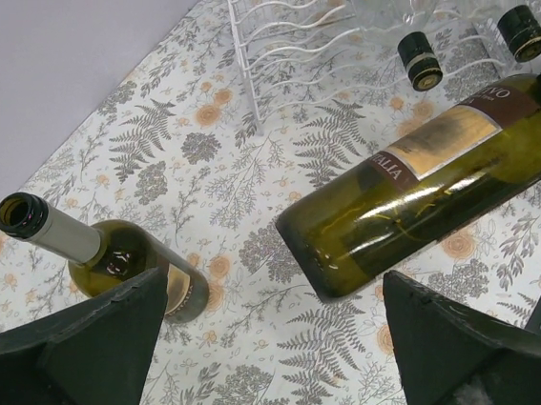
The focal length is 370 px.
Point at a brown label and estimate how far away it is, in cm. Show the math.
Location: (495, 107)
Opposite edges: (384, 176), (522, 92)
Size in the image = sqrt((522 - 384)^2 + (176 - 92)^2) = 162 px
Physical size ≈ 10.1 cm
Distance = focal length * physical size / size in the image = 370 * 10.1 / 162 = 23.1 cm
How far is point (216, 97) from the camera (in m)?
0.60
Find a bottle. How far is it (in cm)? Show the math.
Location: (508, 135)
Opposite edges: (426, 123), (493, 208)
Size in the image = sqrt((493 - 426)^2 + (208 - 123)^2) = 108 px
Physical size ≈ 6.9 cm
Distance = focal length * physical size / size in the image = 370 * 6.9 / 108 = 23.6 cm
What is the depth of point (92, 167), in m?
0.59
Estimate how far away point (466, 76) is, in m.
0.56
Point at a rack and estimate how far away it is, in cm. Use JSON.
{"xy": [304, 51], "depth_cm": 60.4}
